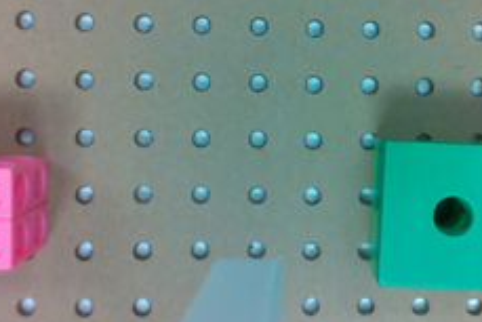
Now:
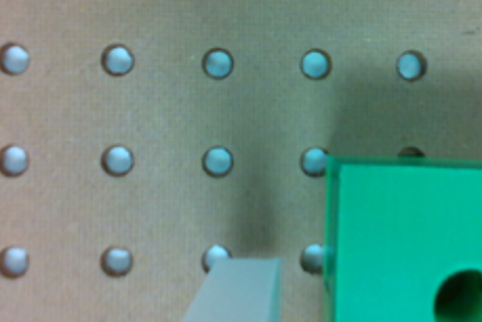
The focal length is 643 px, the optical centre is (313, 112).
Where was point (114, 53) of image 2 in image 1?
[255, 78]
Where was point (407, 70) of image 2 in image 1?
[422, 88]
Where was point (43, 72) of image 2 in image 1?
[218, 89]
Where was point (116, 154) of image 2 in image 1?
[256, 135]
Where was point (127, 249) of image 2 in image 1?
[262, 188]
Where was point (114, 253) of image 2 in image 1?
[255, 190]
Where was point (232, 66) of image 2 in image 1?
[322, 86]
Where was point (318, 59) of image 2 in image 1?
[371, 82]
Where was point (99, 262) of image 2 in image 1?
[247, 195]
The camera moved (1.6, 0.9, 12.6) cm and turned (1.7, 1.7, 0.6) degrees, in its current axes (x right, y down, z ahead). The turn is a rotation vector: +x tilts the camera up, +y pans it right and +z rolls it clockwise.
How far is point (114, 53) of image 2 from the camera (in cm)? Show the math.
Match in image 1: (255, 78)
Lens distortion: small
Corrected for the turn = (255, 78) rotated by (-1.7, -1.7, -0.6) degrees = (236, 98)
Parallax in x = 236 - 114 = 122 px
Pixels from centre = 236 - 313 = -77 px
Depth = (focal length * move right - pixels from centre * move ahead) / parallax = (643 * 1.6 - (-77) * 12.6) / 122 = (1028.8 - (-970.2)) / 122 = 1999 / 122 = 16.4 cm
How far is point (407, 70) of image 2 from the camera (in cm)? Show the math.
Match in image 1: (422, 88)
Lens distortion: small
Corrected for the turn = (422, 88) rotated by (-1.7, -1.7, -0.6) degrees = (402, 106)
Parallax in y = 106 - 70 = 36 px
Pixels from centre = 106 - 112 = -6 px
Depth = (focal length * move down - pixels from centre * move ahead) / parallax = (643 * 0.9 - (-6) * 12.6) / 36 = (578.7 - (-75.6)) / 36 = 654.3 / 36 = 18.2 cm
